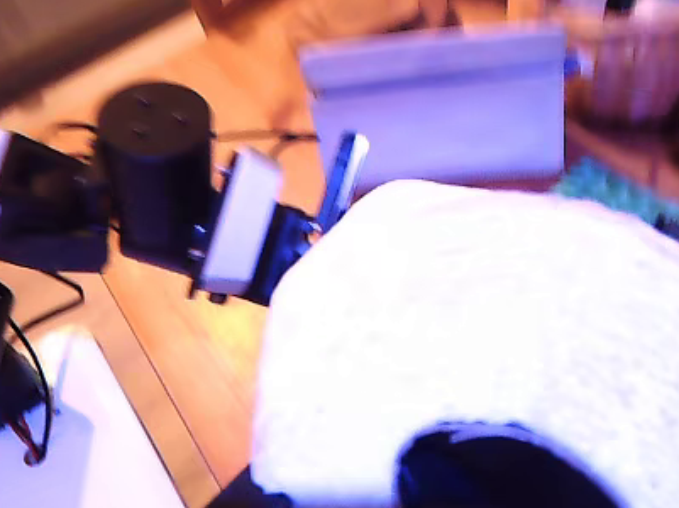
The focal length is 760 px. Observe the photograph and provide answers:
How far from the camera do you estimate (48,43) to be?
7.043ft

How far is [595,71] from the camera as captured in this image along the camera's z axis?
0.673m

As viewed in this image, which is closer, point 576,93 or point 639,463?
point 639,463

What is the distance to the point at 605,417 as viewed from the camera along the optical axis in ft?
0.287

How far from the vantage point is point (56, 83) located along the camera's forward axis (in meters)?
2.207

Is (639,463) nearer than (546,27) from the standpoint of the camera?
Yes

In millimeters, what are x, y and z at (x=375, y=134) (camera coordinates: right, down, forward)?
(33, -110, 708)

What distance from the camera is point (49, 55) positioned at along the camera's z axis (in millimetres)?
2171

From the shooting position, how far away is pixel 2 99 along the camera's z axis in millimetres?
2183

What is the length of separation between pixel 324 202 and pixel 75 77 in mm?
1958

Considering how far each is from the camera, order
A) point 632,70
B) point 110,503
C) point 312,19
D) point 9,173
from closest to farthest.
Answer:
point 9,173 < point 110,503 < point 632,70 < point 312,19

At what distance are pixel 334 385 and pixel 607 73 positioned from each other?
646 millimetres

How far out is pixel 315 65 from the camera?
666mm

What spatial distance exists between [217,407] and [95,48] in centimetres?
183.8

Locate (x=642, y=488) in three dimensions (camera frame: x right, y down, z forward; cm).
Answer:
(3.4, 2.6, 8.6)

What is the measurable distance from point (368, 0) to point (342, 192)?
1.527 feet

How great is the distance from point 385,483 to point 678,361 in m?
0.037

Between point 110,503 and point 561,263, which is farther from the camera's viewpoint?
point 110,503

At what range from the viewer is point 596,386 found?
8.8 cm

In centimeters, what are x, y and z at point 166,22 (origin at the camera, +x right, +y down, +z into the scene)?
(-50.4, -67.3, 226.8)

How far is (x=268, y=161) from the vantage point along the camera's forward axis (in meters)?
0.390

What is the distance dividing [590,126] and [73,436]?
0.547 m

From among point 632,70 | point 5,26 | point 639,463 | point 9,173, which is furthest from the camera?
point 5,26
